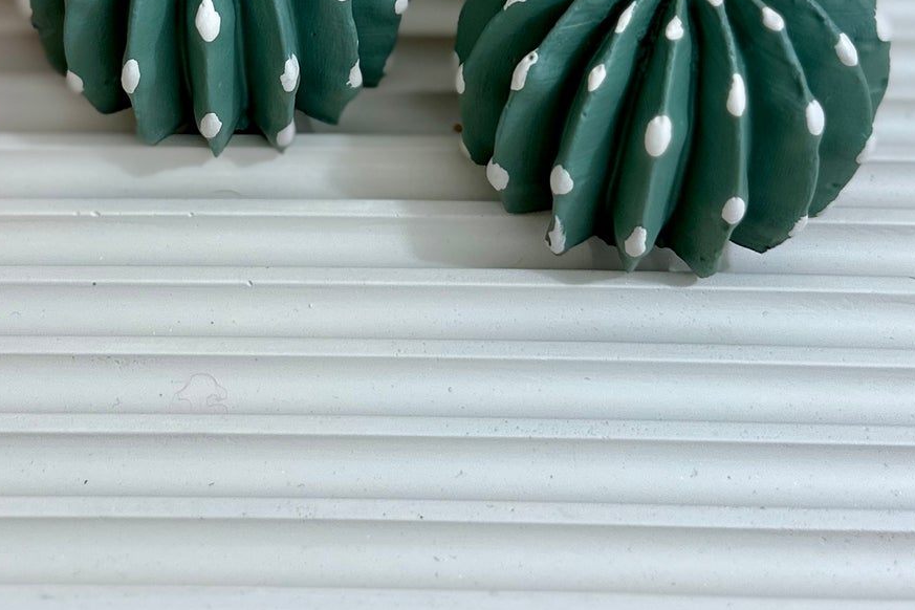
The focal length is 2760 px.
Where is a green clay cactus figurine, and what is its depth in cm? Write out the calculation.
Position in the image: (672, 68)
Edges: (455, 68), (888, 64)
Size in pixels = √((888 - 455)² + (68 - 64)²) = 433 px
Physical size ≈ 4.2 cm
Depth = focal length · physical size / size in pixels = 2760 · 4.2 / 433 = 26.8 cm
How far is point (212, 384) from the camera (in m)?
0.271
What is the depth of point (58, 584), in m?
0.258
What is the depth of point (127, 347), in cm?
27.3
